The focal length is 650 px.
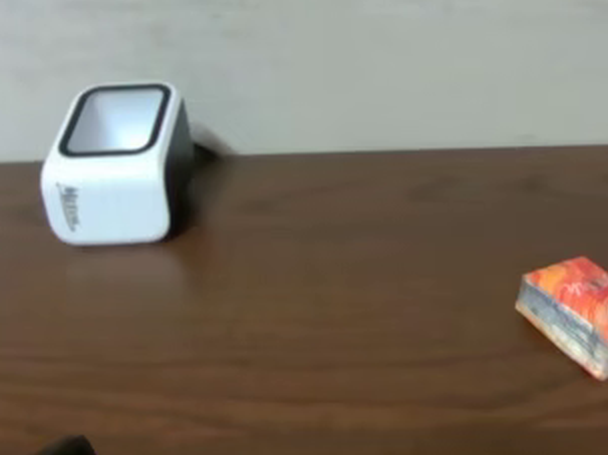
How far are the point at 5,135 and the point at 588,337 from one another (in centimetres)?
57.1

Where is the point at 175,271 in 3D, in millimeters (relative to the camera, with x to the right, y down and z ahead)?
(-86, 31, 471)

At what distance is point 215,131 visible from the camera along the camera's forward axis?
2.087 feet

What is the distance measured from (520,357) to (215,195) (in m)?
0.313

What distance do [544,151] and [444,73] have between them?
0.119m

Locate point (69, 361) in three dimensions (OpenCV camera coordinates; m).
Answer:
(-0.132, 0.078, 0.398)

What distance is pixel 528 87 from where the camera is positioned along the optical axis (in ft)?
1.862

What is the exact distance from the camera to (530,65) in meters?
0.558

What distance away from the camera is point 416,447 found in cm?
30.4

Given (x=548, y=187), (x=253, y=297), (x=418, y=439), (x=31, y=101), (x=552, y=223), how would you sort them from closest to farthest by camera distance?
(x=418, y=439) → (x=253, y=297) → (x=552, y=223) → (x=548, y=187) → (x=31, y=101)

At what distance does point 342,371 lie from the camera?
357 millimetres

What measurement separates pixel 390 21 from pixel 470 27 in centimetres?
6.9

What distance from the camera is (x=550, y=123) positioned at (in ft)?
1.906

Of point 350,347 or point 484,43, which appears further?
point 484,43

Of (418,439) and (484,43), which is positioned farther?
(484,43)

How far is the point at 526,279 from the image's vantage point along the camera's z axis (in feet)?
1.182

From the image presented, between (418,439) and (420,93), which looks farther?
(420,93)

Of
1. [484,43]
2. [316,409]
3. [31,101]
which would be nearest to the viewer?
[316,409]

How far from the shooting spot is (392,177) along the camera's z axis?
1.865 feet

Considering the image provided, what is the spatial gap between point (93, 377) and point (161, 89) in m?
0.253

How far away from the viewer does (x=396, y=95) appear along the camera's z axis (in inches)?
23.28

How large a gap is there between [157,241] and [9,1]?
0.868 ft

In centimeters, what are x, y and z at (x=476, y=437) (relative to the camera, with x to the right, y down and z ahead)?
(8.3, 10.2, 30.3)
